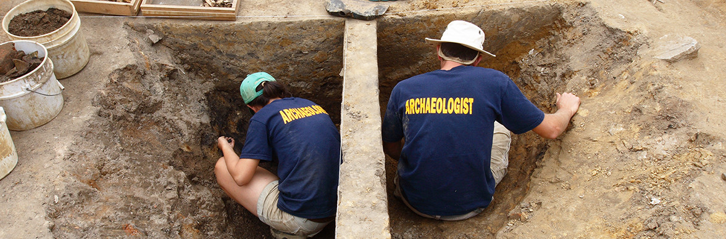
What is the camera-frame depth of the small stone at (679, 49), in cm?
281.4
